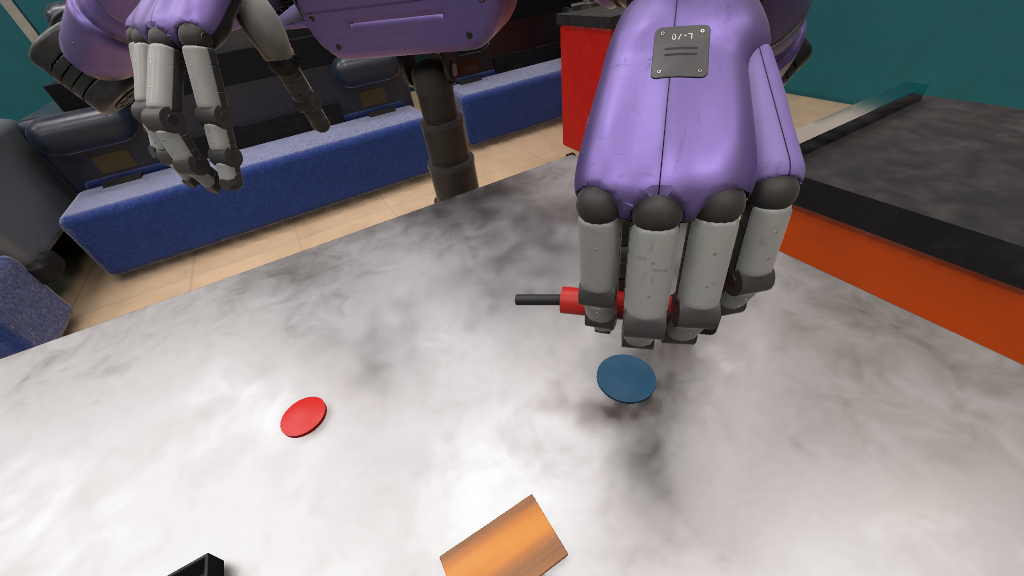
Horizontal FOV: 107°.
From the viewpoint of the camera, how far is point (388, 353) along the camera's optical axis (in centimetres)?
54.6

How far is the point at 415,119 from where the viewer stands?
8.813 feet

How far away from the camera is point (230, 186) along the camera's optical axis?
1.562 ft

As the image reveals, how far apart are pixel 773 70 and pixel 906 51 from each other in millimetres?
3931

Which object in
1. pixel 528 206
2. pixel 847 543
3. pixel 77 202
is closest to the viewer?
pixel 847 543

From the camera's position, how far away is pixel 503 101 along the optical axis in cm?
316.5

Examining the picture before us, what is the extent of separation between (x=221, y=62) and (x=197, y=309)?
8.201 ft

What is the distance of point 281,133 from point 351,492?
2.96m

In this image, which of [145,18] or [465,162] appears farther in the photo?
[465,162]

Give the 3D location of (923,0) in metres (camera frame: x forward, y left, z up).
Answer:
(2.569, -2.744, 1.917)

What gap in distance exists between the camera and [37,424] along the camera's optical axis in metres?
0.52

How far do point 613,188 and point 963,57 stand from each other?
395.8cm

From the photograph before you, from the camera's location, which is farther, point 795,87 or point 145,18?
point 795,87

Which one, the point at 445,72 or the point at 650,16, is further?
the point at 445,72

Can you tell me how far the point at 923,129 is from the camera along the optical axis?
28.15 inches

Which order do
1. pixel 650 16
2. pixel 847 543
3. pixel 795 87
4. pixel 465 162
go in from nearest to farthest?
pixel 650 16 < pixel 847 543 < pixel 465 162 < pixel 795 87

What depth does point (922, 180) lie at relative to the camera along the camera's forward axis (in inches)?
23.11

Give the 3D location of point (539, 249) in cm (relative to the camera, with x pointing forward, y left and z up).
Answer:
(69.7, -5.0, 7.0)

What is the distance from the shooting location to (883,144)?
688 millimetres

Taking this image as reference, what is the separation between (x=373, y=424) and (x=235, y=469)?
0.16 metres

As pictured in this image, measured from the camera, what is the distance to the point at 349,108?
2.81 m

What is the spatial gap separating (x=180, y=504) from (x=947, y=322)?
101.2 cm

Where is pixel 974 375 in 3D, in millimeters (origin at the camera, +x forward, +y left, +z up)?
(427, -513, -97)
